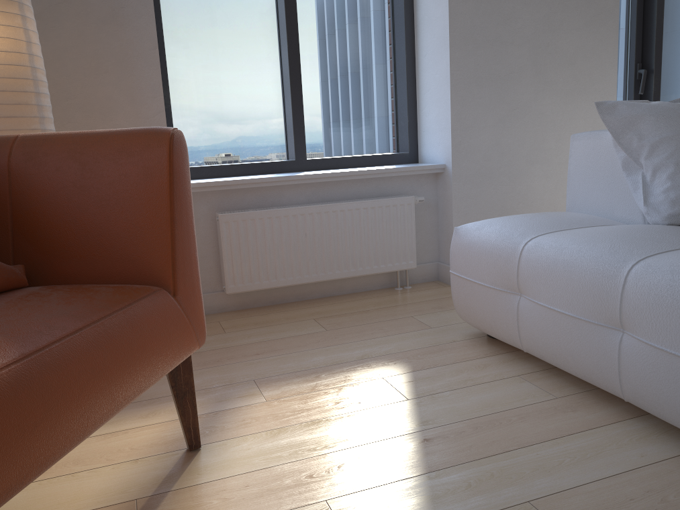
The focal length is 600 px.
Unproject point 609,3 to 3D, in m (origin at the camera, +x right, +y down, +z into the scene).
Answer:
(1.37, -1.28, 3.03)

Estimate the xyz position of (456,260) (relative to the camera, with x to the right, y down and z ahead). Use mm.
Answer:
(428, 21, 2179)

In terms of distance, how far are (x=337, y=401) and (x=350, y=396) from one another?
5 centimetres

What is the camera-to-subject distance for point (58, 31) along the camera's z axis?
2.20 m

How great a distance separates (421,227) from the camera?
303cm

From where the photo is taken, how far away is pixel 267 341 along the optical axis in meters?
2.29

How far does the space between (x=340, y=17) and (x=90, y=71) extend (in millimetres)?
1329

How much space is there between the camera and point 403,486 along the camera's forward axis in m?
1.29

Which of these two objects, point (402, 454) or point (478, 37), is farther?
point (478, 37)

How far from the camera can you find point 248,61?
291 centimetres

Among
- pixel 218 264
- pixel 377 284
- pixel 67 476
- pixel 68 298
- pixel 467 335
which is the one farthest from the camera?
pixel 377 284

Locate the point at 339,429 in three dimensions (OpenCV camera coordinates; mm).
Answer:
(-2, 457, 1561)

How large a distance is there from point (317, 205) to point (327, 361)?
0.88 m

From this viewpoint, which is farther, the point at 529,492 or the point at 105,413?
the point at 529,492

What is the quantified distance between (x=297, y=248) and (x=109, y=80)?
1031 millimetres

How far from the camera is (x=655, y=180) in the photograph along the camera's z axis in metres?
1.91

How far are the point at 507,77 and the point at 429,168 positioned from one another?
0.58 meters

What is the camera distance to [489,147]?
115 inches

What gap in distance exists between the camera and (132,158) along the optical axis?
1.33m

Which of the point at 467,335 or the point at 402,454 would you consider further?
the point at 467,335

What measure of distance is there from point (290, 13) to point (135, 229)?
186cm

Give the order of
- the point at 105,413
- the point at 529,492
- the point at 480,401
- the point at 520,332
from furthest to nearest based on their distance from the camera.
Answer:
the point at 520,332 → the point at 480,401 → the point at 529,492 → the point at 105,413

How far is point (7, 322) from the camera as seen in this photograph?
101 cm
